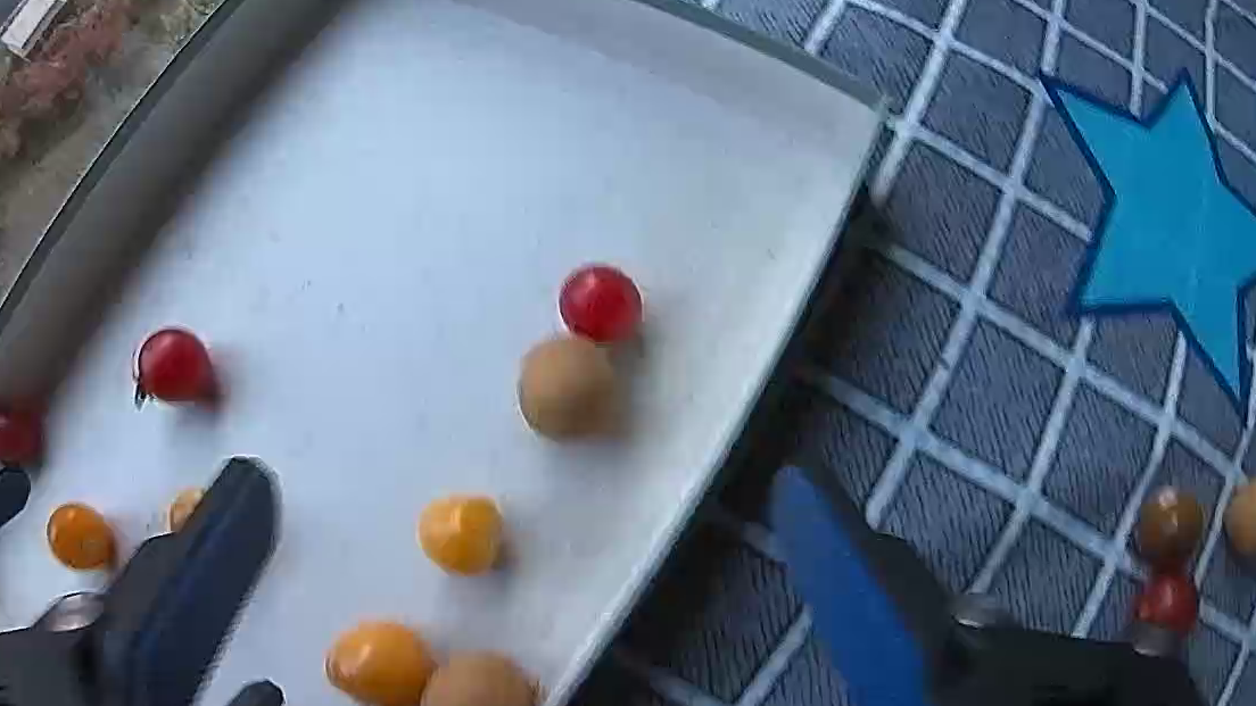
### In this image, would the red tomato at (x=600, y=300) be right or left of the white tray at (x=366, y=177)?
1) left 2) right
2)

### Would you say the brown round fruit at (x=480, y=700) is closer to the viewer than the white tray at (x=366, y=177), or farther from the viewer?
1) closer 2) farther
1)

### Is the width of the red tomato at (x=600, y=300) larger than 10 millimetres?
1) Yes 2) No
1)

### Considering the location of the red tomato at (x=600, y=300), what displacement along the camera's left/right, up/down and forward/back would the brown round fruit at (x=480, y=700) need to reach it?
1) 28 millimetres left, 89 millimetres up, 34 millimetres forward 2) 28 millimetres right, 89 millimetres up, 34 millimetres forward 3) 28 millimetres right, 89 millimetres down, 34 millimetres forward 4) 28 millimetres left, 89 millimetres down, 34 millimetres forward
2)

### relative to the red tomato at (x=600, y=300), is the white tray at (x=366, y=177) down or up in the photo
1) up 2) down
1)

